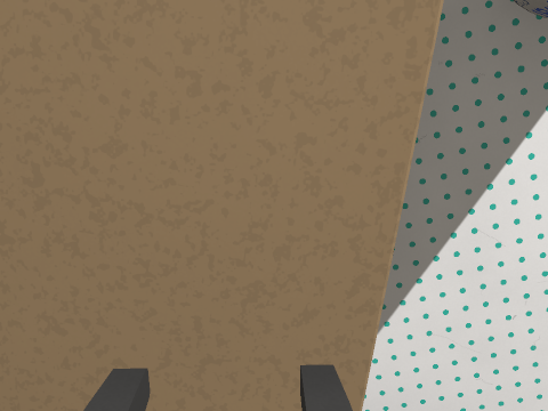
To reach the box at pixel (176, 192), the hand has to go left.
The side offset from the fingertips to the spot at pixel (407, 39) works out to 0.039 m to the right.
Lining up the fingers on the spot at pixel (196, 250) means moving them 0.008 m to the left and 0.023 m up.
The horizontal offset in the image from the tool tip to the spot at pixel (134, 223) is 0.022 m to the left.
